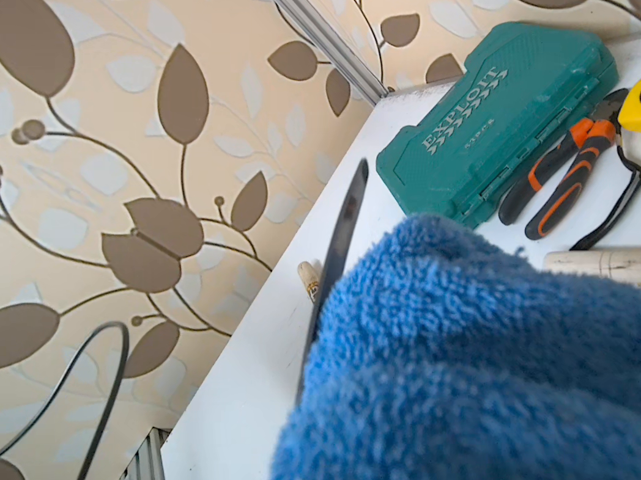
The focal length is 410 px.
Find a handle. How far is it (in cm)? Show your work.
Pixel: (603, 130)
Edge pixels: (534, 239), (611, 122)
Size in the image = √((611 - 534)² + (239 - 122)²) = 140 px
Physical size ≈ 11.7 cm
Distance = focal length × physical size / size in the image = 410 × 11.7 / 140 = 34.3 cm
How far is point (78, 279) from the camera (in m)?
0.669
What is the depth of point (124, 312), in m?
0.708
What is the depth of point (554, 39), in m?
0.420
